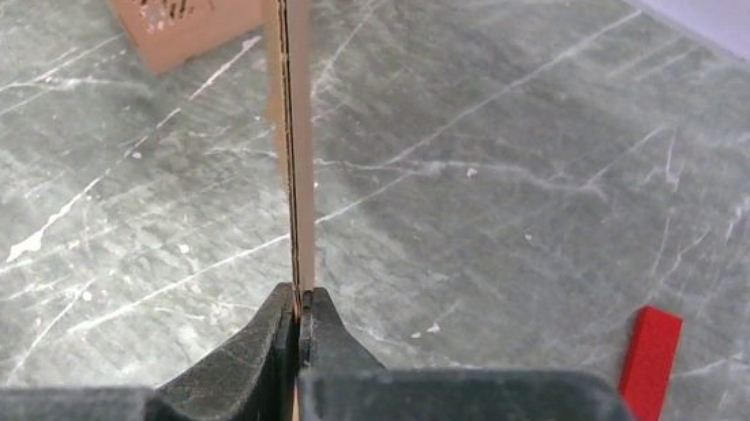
open gripper how much for the small red block?
(A) 2.5 inches
(B) 1.2 inches
(B)
Need to know how long the small red block is before moving on.
(A) 3.3 inches
(B) 1.5 inches
(A)
